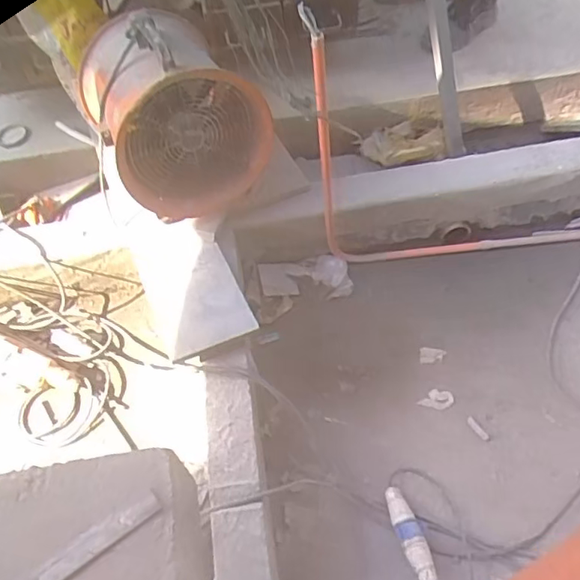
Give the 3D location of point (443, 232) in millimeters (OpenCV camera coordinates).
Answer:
(439, -163, 1641)

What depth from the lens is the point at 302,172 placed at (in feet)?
4.857

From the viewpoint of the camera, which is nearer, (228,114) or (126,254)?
(228,114)

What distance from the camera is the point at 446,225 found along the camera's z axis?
5.324 feet

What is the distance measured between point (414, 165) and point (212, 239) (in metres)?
0.597

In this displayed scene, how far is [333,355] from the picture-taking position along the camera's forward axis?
4.857 feet

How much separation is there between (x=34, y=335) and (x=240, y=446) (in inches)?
27.97

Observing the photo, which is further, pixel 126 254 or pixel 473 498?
pixel 126 254

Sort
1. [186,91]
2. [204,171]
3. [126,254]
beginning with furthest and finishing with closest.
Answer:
[126,254]
[204,171]
[186,91]

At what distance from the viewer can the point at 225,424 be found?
118.0 centimetres

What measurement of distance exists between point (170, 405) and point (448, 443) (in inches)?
26.57

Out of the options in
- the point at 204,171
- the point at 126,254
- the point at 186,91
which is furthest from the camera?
the point at 126,254

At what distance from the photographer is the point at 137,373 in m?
1.479

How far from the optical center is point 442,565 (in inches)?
47.00

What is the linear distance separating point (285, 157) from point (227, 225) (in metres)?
0.226

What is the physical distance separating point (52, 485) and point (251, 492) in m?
0.594

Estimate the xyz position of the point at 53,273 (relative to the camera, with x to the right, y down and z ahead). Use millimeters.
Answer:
(-612, -44, 1484)

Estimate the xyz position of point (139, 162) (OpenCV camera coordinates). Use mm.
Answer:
(-333, -282, 1273)

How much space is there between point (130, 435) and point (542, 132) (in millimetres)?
1692

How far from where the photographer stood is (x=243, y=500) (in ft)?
3.581

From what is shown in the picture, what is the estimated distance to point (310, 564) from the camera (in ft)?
4.001

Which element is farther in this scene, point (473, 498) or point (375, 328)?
point (375, 328)

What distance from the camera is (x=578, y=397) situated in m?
1.412
